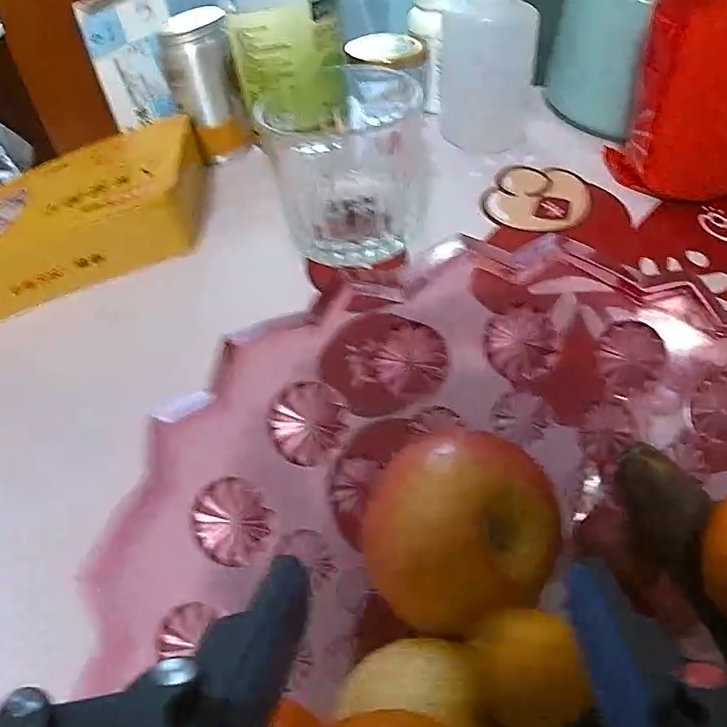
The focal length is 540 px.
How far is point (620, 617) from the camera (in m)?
0.092
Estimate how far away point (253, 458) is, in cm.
17.4
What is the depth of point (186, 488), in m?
0.158
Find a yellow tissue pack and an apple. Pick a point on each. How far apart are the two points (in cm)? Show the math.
Yellow tissue pack: pixel (109, 209), depth ≈ 24.6 cm
Apple: pixel (461, 527), depth ≈ 14.5 cm
Offset in the image plane ≈ 24.1 cm
Depth offset = 24.6 − 14.5 = 10.1 cm
Total distance = √(offset in the image plane² + depth offset²) = √(24.1² + 10.1²) = 26.1 cm
